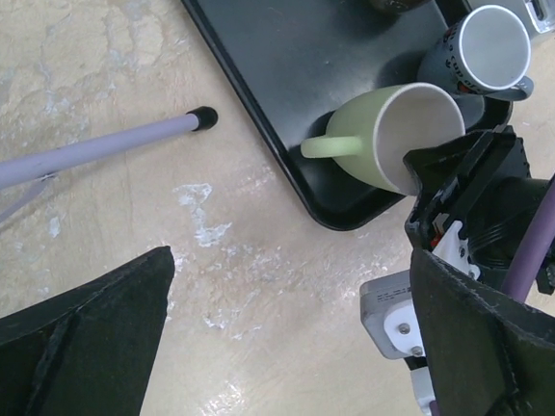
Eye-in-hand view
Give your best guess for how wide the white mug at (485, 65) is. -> about 3.1 inches
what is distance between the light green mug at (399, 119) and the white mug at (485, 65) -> about 4.3 inches
